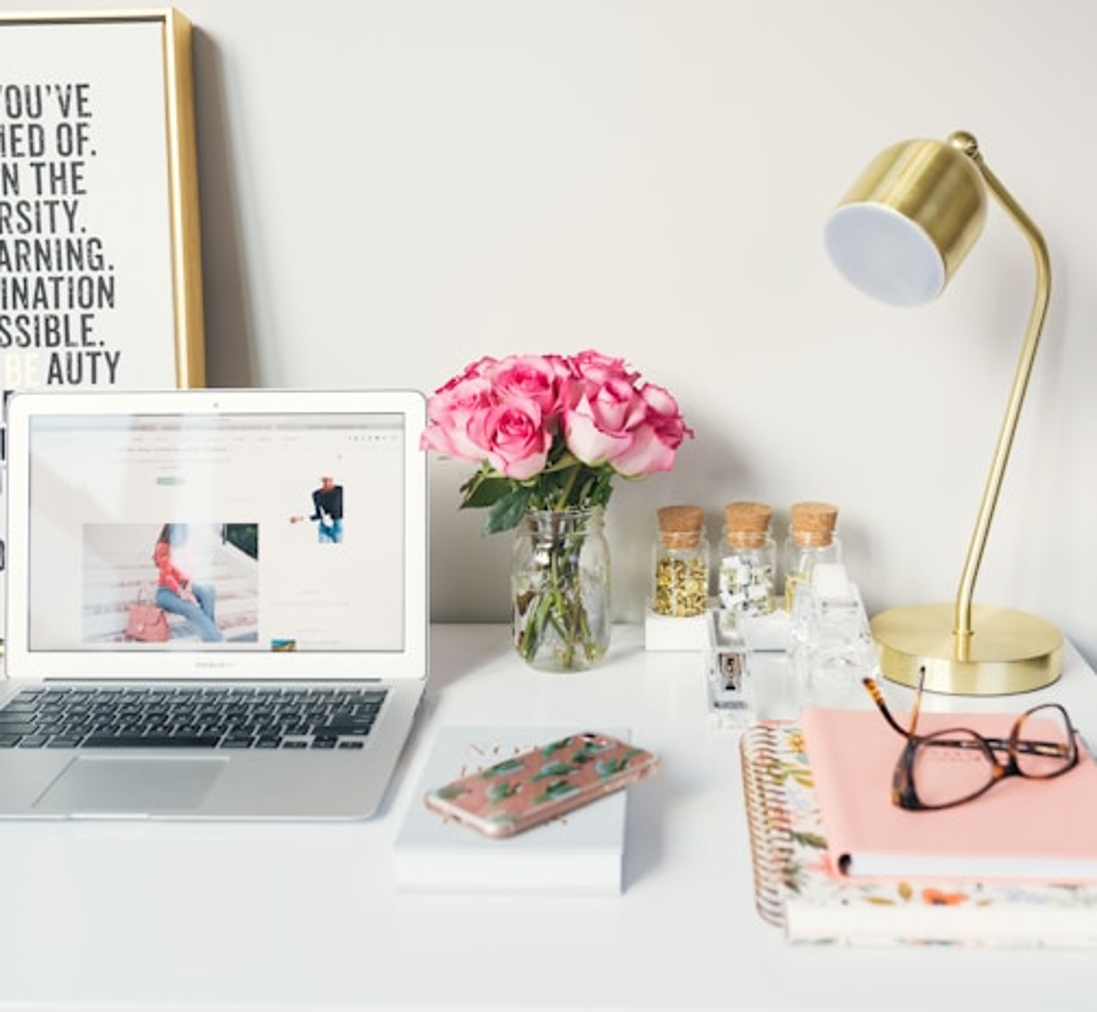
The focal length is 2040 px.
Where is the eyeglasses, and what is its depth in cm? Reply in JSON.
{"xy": [975, 755], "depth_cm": 134.7}
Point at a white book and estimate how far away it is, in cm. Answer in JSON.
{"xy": [513, 856], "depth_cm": 125.6}
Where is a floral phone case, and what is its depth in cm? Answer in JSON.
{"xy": [541, 784], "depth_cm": 132.2}
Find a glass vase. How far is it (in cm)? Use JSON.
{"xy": [561, 589], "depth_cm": 162.0}
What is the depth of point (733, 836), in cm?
132.7
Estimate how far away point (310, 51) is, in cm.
168.6
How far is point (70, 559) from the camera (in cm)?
159.0
